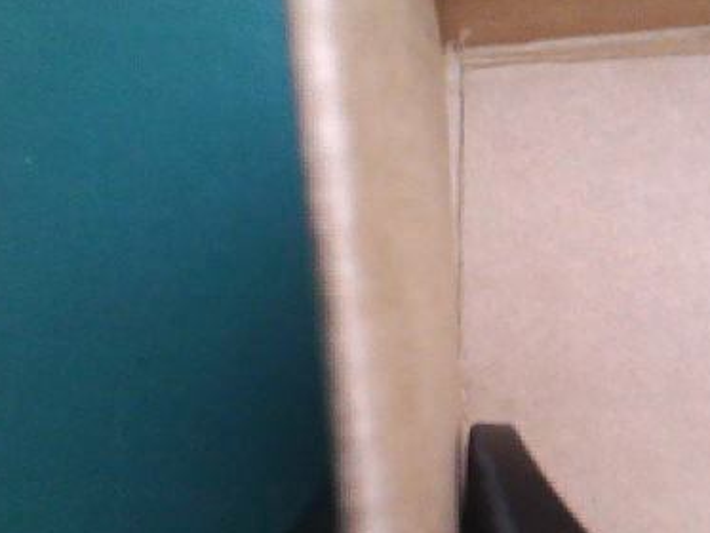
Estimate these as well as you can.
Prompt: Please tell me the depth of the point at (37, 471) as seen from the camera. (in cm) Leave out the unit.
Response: 16.8

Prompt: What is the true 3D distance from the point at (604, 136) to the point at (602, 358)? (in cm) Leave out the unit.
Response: 3.5

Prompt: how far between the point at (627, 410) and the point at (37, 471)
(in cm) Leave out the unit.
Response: 10.0

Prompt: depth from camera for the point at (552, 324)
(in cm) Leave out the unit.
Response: 14.8

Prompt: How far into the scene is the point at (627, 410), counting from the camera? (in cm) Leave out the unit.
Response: 14.8

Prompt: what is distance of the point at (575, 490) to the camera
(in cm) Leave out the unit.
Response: 15.0

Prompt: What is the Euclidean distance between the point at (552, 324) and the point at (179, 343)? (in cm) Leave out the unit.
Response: 6.3

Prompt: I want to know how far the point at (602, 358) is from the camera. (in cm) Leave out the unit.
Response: 14.7

